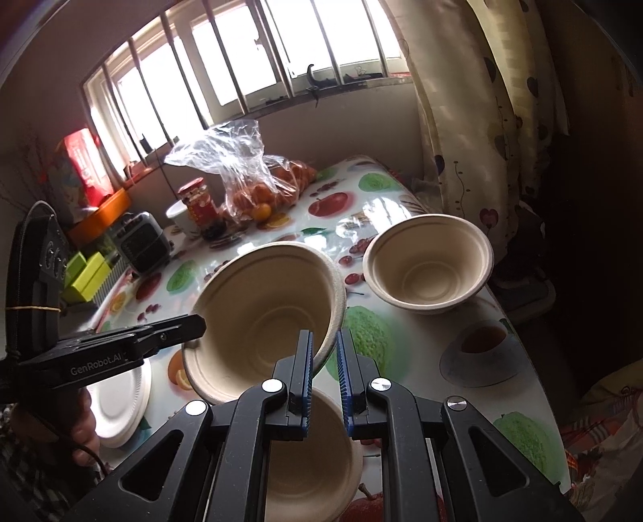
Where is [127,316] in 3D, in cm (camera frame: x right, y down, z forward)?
(-40.9, 9.2, 39.9)

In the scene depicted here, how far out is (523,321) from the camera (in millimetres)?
503

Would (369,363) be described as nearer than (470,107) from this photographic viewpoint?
Yes

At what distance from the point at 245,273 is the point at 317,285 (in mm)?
65

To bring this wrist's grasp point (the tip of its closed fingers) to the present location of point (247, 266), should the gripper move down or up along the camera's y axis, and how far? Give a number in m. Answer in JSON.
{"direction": "up", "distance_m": 0.042}

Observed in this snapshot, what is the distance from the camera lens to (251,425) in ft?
0.192

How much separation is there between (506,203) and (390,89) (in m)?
0.441

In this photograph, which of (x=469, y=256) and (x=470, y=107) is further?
(x=470, y=107)

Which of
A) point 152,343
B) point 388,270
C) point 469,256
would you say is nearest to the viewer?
point 152,343

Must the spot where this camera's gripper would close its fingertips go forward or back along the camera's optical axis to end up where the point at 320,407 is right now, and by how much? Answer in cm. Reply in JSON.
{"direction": "forward", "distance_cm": 2.8}

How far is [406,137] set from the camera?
2.015ft

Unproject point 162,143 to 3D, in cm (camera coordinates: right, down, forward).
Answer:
(-53.0, -43.4, 62.0)

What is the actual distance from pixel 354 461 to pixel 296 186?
49.5 cm

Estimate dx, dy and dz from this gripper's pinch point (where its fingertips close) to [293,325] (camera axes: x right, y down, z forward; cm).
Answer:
(-2.3, 0.6, 6.6)

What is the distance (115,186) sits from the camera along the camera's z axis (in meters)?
0.650

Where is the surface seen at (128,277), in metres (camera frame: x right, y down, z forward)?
(-0.533, 0.011, 0.534)

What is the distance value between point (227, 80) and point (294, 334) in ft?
2.585

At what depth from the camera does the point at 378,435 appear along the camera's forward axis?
0.216ft

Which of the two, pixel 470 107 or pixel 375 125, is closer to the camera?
pixel 470 107

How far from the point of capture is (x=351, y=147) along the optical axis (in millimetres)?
637

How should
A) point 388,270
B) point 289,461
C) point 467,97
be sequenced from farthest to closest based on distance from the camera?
point 467,97 > point 388,270 > point 289,461

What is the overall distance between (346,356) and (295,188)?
46.2 centimetres

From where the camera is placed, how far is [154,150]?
62.2cm

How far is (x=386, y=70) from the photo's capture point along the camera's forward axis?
1.658 feet

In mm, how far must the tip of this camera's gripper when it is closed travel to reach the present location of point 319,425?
78

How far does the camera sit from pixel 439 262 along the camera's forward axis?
26.0cm

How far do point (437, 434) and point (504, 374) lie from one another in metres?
0.160
